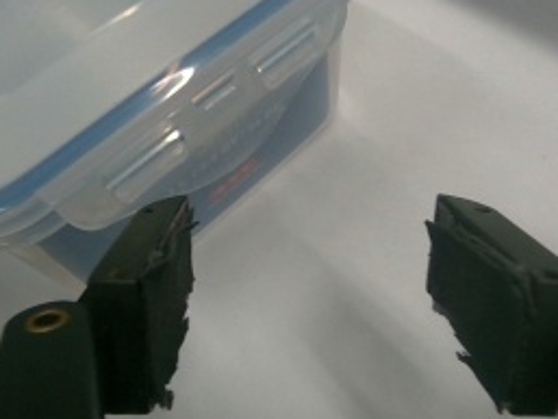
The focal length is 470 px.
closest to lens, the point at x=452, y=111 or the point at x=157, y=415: the point at x=157, y=415
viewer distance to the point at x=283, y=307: 0.144 meters
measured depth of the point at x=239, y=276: 0.150 meters
